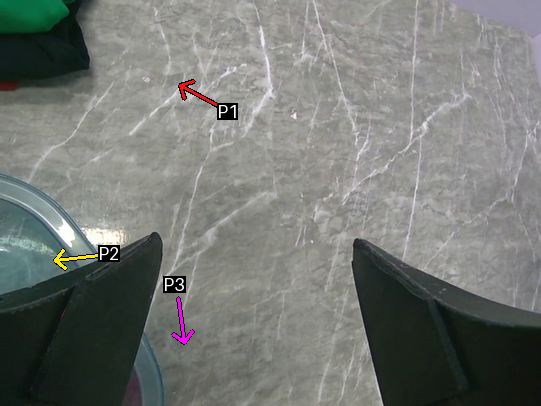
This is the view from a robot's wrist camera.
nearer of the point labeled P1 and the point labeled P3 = The point labeled P3
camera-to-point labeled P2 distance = 28 centimeters
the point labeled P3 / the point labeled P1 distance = 27 centimeters
